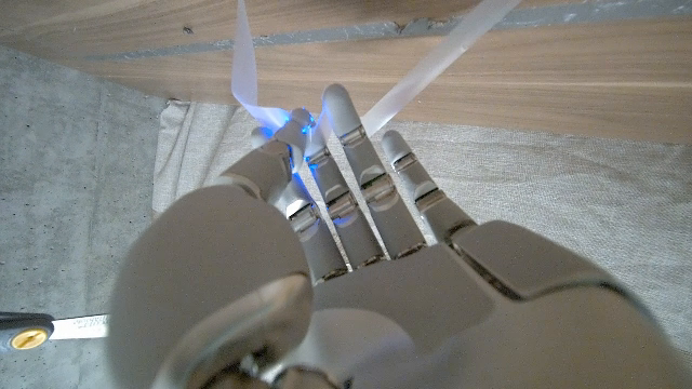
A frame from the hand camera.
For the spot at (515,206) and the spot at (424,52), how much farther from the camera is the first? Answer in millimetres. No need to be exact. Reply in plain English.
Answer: 147mm more distance.
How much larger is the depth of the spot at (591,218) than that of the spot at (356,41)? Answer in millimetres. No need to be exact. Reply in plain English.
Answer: By about 99mm.
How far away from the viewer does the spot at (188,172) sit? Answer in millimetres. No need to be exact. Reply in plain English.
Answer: 761mm, roughly.
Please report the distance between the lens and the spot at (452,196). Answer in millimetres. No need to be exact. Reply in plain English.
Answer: That's 406mm.
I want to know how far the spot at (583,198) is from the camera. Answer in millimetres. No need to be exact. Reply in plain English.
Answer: Approximately 325mm.
